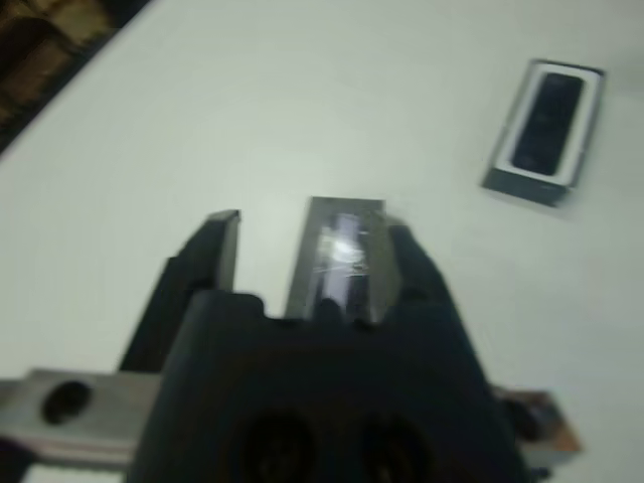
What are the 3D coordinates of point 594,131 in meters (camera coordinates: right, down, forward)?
(0.207, -0.080, 0.206)

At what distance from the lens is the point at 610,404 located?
153 millimetres

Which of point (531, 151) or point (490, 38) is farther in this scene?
point (490, 38)

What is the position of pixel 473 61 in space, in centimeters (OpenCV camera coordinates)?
(14.9, -16.0, 25.9)

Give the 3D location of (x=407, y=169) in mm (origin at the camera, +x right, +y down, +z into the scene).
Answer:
(81, -58, 236)

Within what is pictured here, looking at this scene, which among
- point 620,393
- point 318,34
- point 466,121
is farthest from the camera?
point 318,34

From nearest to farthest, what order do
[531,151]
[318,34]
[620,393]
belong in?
[620,393] → [531,151] → [318,34]

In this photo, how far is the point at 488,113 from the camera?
0.775ft

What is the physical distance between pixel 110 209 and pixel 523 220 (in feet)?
1.187

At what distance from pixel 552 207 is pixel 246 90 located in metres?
0.296

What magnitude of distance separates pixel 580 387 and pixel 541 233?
0.093 meters

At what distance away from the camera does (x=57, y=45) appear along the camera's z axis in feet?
4.876

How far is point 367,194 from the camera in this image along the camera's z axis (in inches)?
9.28

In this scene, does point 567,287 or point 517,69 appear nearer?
point 567,287

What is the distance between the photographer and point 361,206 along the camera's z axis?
0.763 feet

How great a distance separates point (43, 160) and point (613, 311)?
560 millimetres

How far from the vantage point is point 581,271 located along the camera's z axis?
18.0cm

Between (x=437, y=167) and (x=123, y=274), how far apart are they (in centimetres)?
28.2

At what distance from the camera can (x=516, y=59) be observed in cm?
24.8

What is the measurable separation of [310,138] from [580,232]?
21.1 centimetres

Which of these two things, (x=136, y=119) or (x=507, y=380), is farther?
(x=136, y=119)

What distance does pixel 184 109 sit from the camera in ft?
1.095

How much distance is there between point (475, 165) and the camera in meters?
0.223
